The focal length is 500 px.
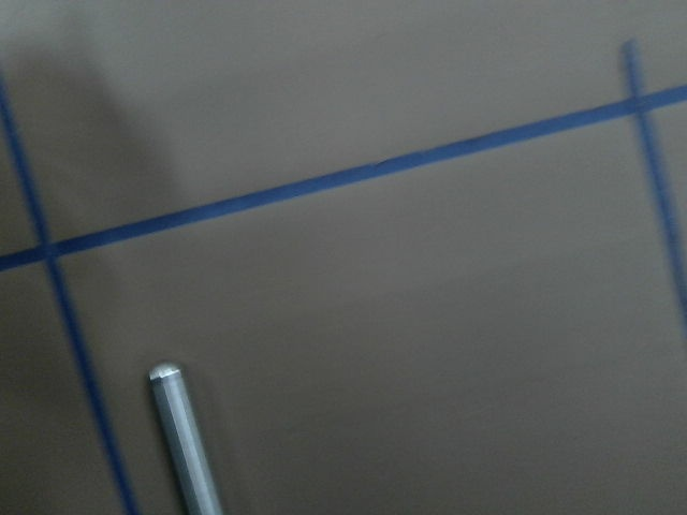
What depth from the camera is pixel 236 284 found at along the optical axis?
1.092 ft

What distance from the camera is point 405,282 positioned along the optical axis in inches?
12.84

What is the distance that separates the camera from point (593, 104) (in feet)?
1.016

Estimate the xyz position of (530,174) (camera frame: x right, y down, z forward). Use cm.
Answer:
(11.8, -5.4, 31.6)

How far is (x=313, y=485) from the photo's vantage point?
13.42 inches

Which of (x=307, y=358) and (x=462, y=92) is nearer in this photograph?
(x=462, y=92)

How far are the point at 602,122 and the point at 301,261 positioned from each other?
20.9 centimetres

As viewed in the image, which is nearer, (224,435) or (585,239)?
(585,239)

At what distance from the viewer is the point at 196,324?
0.337 m

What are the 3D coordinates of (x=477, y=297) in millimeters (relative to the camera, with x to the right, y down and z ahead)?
(86, 24, 324)

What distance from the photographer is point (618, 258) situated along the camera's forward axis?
31.7cm

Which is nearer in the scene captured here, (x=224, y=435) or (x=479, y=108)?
(x=479, y=108)

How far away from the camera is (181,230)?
13.08 inches

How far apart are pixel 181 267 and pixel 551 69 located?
0.268 m

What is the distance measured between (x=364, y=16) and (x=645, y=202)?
21.2 cm

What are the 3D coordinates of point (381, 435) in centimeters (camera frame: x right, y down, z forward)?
(2.5, 11.7, 33.5)

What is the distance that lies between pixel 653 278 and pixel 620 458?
12.0 cm

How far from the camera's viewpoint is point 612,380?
32.3cm

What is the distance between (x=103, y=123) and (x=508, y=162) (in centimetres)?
26.5

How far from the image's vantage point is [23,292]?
0.343 metres

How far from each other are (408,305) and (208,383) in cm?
14.5
